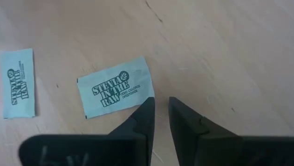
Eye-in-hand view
1. Which one's further back, the sachet seen at (148, 90) or the spot at (5, 63)?
the spot at (5, 63)
2. Does the camera see the spot at (264, 86) from a shorter distance than the spot at (46, 118)?
yep
3. Does the spot at (12, 77) or the spot at (114, 23) sit farther from the camera?
the spot at (12, 77)
4. How far away does the spot at (94, 87) sit from the point where this was shot?
12.1 centimetres
5. I need to know if the spot at (161, 123) is closer than 5 centimetres to the camera.
nope
6. dist the spot at (161, 123) to the sachet seen at (148, 90)?
2.5 centimetres
